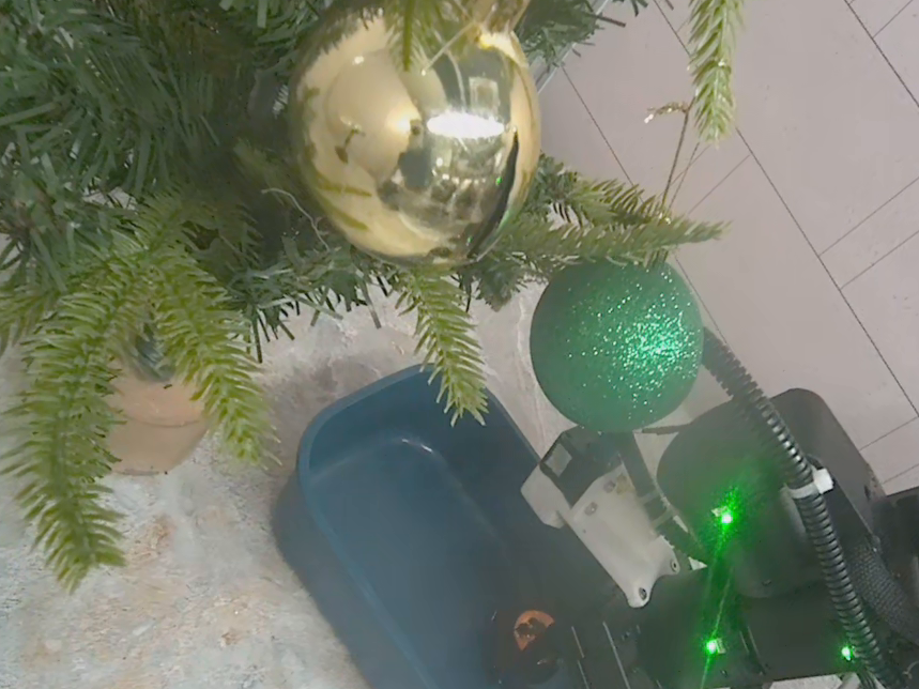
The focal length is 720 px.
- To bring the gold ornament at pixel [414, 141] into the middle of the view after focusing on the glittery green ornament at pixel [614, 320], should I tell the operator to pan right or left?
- Left.
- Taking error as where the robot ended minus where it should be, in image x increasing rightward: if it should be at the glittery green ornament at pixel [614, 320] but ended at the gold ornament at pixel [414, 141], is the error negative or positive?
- Negative.
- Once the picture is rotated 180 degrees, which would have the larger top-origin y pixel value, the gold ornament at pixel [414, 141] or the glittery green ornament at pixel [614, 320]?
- The gold ornament.
